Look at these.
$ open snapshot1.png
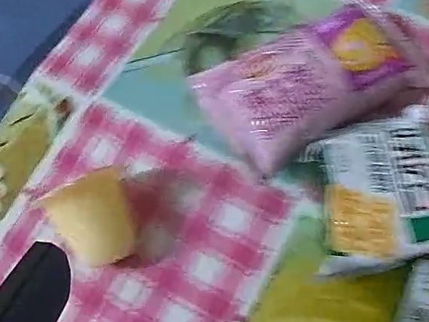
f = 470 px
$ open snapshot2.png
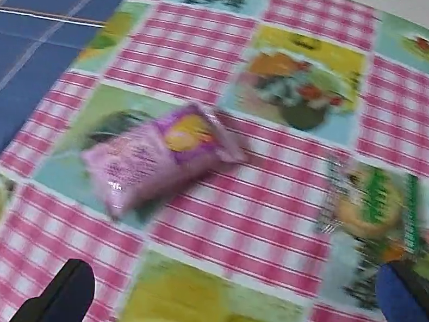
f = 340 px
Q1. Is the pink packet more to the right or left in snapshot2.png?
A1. left

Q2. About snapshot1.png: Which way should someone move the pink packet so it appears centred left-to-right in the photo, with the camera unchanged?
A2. left

